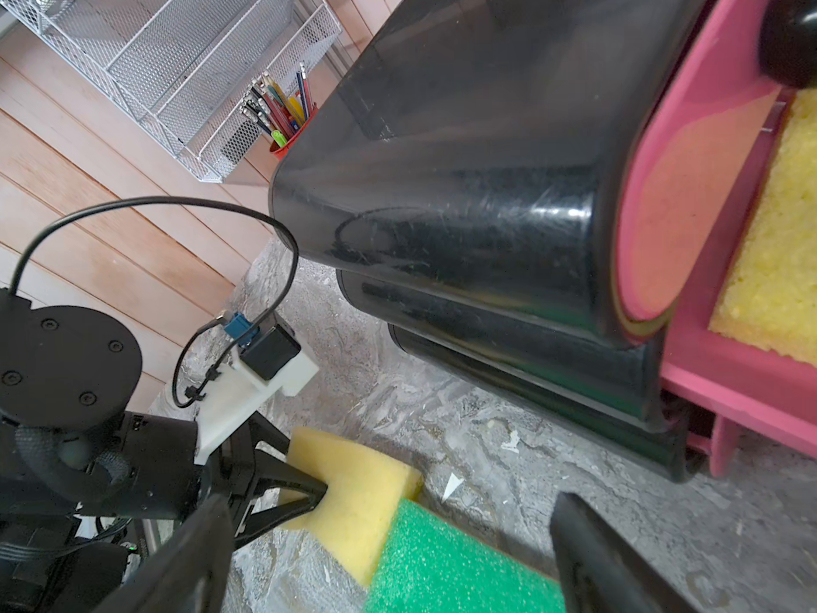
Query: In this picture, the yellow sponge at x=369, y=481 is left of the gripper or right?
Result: left
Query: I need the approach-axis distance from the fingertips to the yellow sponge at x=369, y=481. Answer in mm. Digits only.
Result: 130
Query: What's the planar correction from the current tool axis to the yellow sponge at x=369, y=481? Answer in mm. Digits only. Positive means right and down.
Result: -20, 145
